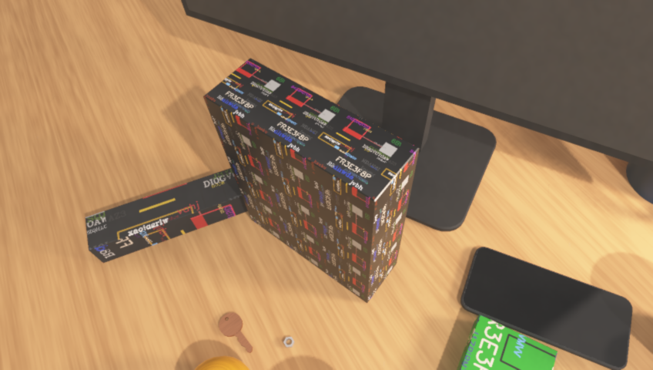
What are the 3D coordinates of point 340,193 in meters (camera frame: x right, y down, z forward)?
(0.011, 0.006, 0.331)

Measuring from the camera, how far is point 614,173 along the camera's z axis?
0.556 meters

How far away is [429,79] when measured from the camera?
461 millimetres

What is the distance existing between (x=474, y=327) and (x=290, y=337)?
0.184 meters

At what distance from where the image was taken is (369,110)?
24.44 inches

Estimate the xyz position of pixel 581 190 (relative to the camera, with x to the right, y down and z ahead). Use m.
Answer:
(0.310, 0.006, 0.546)

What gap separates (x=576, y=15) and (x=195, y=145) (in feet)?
1.529

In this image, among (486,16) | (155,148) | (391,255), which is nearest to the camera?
(486,16)

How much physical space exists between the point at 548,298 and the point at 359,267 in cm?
21.1

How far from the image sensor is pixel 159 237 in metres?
0.525

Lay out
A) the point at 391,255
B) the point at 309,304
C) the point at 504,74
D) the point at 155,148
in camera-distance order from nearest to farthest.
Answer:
the point at 504,74 → the point at 391,255 → the point at 309,304 → the point at 155,148

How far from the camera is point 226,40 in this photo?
0.735 m

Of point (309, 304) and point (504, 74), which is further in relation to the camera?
point (309, 304)

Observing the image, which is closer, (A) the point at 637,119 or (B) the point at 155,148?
(A) the point at 637,119

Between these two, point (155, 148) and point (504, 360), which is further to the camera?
point (155, 148)

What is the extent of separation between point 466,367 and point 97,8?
0.820 meters

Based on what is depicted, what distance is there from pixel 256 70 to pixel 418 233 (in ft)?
0.881

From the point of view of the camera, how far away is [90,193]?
0.579 meters

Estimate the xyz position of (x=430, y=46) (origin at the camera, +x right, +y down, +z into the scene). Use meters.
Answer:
(0.099, -0.132, 0.429)

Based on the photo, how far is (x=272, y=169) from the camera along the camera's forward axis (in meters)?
0.384

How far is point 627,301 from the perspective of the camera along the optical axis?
46.1 cm

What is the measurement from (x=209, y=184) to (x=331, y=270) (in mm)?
180

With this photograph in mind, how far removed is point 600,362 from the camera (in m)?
0.431
